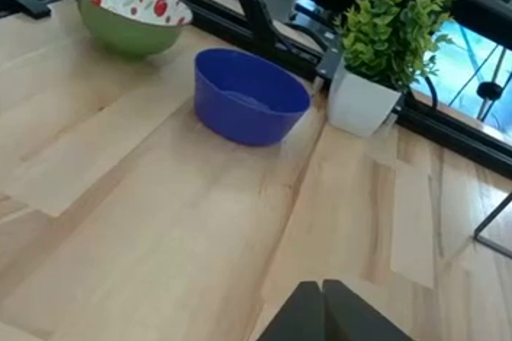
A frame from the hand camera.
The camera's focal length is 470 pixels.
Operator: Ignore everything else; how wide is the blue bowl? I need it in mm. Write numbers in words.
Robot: Ninety-nine millimetres
